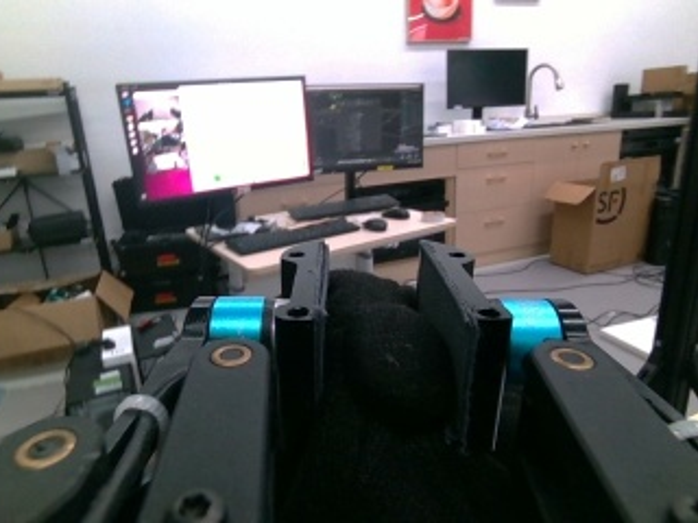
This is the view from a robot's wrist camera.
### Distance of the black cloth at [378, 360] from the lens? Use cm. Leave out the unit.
8.9

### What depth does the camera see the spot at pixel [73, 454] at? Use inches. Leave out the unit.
2.1

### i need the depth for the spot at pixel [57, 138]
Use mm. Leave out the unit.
2423

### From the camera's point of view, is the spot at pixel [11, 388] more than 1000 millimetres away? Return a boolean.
True

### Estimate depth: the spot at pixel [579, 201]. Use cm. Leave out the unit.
286.3

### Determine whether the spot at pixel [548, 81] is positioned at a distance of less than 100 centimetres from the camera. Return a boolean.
False

